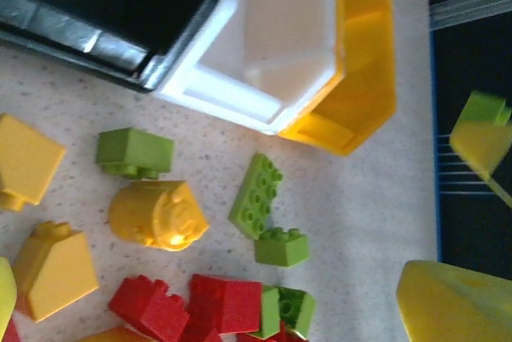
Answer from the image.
Estimate the actual length of the green lego at (257, 191). Measure in cm.

6.5 cm

which is nearer, the white bin at (260, 59) or the yellow bin at (351, 111)

the white bin

Give the depth of the green lego at (257, 191) relative to the camera. Measure in cm.

30.8 cm

